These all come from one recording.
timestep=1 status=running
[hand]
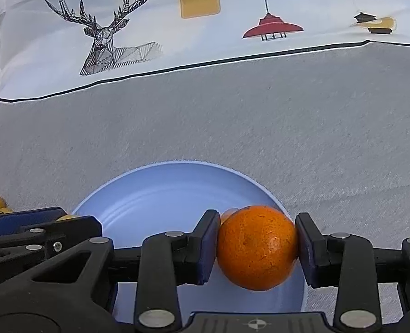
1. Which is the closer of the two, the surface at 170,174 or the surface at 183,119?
The surface at 170,174.
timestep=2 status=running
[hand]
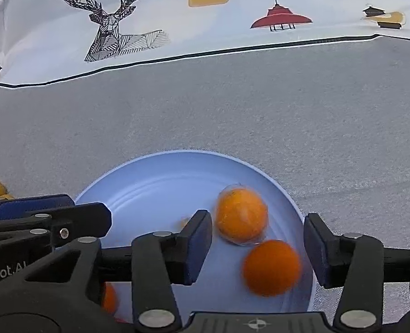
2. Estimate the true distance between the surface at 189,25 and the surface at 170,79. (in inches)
4.6 in.
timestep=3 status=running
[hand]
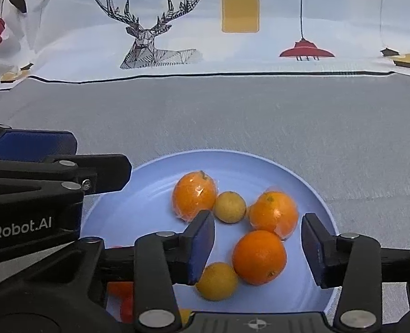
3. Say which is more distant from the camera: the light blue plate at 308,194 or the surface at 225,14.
The surface at 225,14.
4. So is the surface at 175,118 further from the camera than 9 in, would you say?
Yep.
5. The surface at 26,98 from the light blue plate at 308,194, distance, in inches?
15.8 in.
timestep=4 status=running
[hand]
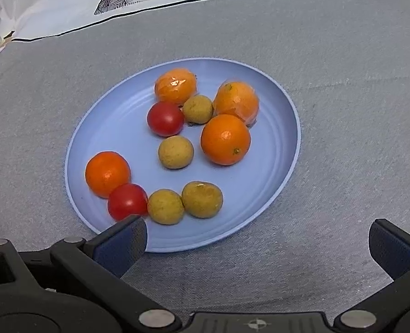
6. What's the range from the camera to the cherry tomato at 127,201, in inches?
9.6 in.
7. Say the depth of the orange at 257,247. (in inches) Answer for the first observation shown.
4.7 in.
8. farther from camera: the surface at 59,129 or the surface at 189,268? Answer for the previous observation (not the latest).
The surface at 59,129.
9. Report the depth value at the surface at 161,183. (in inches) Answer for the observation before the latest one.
12.1 in.
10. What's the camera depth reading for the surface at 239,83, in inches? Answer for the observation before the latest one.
16.7 in.
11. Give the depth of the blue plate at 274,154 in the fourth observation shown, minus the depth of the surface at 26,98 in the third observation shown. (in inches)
-6.8 in.
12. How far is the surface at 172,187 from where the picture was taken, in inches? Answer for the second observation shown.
11.1 in.
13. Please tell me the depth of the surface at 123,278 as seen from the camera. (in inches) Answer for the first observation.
3.6 in.
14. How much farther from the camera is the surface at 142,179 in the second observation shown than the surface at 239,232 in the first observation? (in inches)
6.3 in.
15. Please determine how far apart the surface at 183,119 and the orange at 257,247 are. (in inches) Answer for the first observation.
9.9 in.
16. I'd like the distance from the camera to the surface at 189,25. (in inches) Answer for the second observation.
17.6 in.
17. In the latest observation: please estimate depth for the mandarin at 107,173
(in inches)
10.3 in.
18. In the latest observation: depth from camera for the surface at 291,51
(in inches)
13.4 in.
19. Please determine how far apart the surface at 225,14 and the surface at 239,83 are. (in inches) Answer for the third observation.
6.7 in.
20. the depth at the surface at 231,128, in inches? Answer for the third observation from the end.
12.6 in.
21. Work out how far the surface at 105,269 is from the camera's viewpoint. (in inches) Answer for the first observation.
3.3 in.
